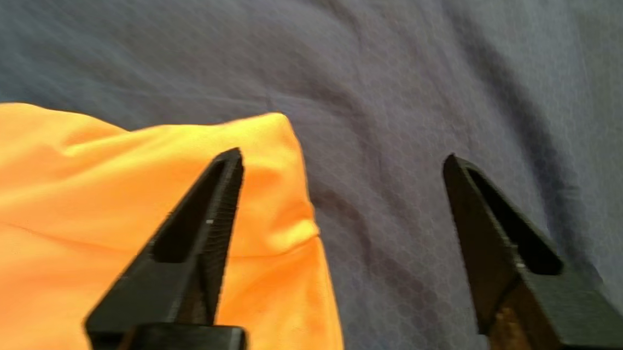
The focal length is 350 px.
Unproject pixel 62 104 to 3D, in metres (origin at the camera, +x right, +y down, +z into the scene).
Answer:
(-0.129, -0.037, 0.181)

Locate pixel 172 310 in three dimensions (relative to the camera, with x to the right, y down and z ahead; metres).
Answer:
(-0.025, 0.025, 0.063)

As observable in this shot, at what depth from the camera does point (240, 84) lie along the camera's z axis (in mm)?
195

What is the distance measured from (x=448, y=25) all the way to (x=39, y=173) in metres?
0.24

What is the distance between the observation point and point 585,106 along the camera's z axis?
21.2 centimetres

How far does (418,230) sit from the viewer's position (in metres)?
0.18

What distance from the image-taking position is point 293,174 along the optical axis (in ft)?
0.58

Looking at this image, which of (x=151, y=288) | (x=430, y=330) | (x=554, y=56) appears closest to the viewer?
(x=151, y=288)

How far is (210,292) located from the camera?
86mm

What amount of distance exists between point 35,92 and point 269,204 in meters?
0.14

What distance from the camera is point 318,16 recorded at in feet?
0.70

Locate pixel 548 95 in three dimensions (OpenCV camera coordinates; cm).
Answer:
(14.5, -4.8, 21.0)

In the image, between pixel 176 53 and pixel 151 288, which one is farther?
pixel 176 53

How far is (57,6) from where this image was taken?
0.656 feet

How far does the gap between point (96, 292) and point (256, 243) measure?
75 mm

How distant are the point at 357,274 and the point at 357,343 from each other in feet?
0.10

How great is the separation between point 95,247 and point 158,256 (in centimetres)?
10.9

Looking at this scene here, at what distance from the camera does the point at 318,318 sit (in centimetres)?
16.4

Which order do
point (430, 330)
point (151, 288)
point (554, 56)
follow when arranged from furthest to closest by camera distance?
point (554, 56), point (430, 330), point (151, 288)

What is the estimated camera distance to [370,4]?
219mm

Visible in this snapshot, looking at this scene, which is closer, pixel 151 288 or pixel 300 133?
pixel 151 288

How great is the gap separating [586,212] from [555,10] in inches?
5.58

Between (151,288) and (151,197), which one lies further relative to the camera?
(151,197)
